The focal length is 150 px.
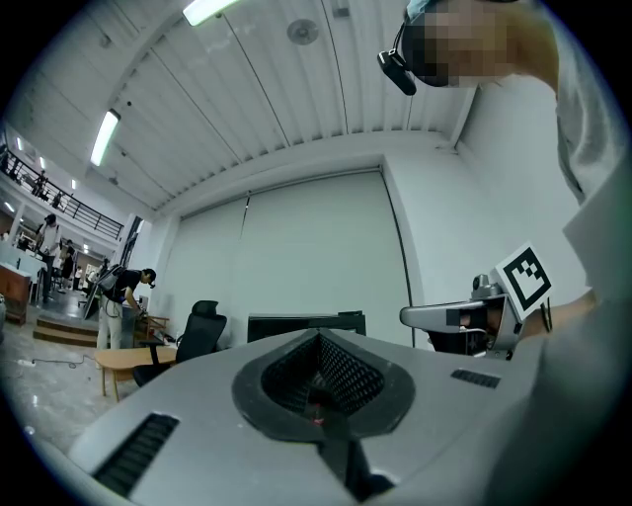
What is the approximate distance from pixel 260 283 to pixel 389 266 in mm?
1255

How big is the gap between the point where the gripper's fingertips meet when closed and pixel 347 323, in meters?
0.41

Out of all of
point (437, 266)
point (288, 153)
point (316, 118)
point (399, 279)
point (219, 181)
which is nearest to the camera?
point (437, 266)

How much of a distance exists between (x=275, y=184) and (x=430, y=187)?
5.941 ft

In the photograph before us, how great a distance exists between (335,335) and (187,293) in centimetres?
246.9

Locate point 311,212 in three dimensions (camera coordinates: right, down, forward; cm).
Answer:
(-4.1, -44.5, 159.3)

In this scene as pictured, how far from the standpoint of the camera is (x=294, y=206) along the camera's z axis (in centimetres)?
168.1

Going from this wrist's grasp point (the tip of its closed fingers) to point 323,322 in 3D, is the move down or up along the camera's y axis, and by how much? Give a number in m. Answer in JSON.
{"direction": "down", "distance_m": 0.158}

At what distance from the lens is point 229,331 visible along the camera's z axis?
136.6 cm

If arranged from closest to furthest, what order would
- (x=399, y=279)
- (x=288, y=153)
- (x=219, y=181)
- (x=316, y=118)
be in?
(x=399, y=279) → (x=316, y=118) → (x=288, y=153) → (x=219, y=181)

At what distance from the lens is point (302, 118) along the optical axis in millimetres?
1310

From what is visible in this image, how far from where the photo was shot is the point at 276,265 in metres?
1.49

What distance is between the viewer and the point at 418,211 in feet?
3.64

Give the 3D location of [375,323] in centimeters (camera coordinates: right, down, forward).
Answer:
(49.5, 57.5, 110.7)

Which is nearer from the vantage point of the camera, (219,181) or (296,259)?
(296,259)

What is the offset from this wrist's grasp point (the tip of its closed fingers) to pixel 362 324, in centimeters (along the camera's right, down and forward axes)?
(16.2, 20.0, 37.9)

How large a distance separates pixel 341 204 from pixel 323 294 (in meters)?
0.95

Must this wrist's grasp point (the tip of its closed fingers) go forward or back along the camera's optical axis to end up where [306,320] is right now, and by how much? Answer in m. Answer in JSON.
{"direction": "forward", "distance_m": 0.305}

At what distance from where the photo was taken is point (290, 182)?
1810 millimetres

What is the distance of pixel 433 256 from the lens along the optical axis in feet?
3.16

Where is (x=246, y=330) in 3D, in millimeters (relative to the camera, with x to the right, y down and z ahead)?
(-694, 778, 1329)

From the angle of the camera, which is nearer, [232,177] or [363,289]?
[363,289]

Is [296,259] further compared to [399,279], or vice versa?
[296,259]

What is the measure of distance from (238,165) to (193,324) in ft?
6.92

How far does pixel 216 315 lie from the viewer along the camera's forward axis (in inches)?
47.22

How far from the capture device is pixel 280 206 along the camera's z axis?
1736 mm

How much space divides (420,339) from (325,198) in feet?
5.29
